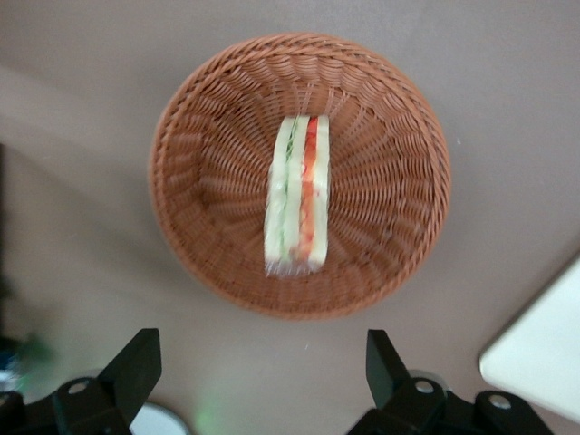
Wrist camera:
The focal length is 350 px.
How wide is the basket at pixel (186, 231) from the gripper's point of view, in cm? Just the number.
28.2

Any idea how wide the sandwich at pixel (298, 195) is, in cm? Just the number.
5.3

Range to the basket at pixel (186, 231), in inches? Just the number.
15.2

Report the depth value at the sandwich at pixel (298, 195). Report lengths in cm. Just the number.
29.7

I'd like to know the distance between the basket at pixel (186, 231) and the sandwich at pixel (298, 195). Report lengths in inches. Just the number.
6.1

